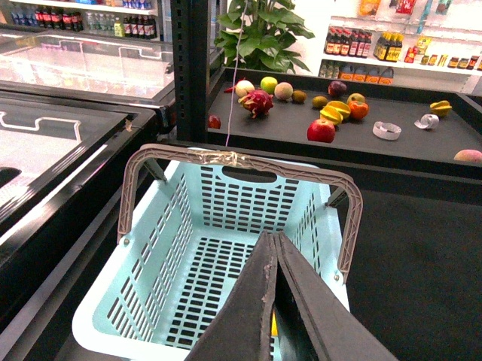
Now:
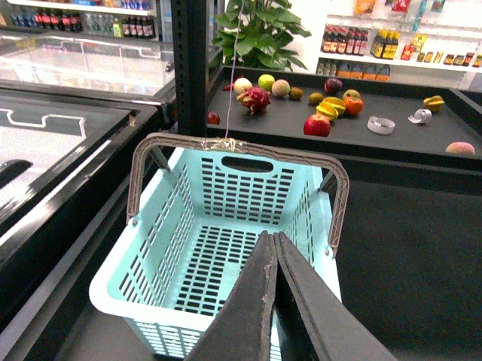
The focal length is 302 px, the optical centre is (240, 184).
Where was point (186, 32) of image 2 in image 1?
[186, 33]
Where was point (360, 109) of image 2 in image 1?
[365, 113]
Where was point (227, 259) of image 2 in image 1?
[227, 275]
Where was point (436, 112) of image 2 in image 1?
[443, 117]
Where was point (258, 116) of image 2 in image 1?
[260, 119]
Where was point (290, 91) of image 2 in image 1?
[293, 94]
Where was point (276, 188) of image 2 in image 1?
[279, 199]
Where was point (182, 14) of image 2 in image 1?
[182, 14]
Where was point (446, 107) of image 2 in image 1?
[453, 112]
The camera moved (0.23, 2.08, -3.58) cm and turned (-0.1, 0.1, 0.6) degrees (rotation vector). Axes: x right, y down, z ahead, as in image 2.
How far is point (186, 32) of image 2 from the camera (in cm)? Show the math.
In image 1: (186, 33)
Lens distortion: small
Without the rotation = (186, 33) rotated by (0.1, -0.1, -0.6) degrees = (184, 33)
Shift in x = 184 - 186 = -2 px, too small to triangulate
Depth ≈ 74.4 cm
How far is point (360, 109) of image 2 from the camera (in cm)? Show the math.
In image 1: (365, 113)
Lens distortion: small
Without the rotation = (365, 113) rotated by (0.1, -0.1, -0.6) degrees = (364, 111)
Shift in x = 364 - 360 = 4 px, too small to triangulate
Depth ≈ 131.6 cm
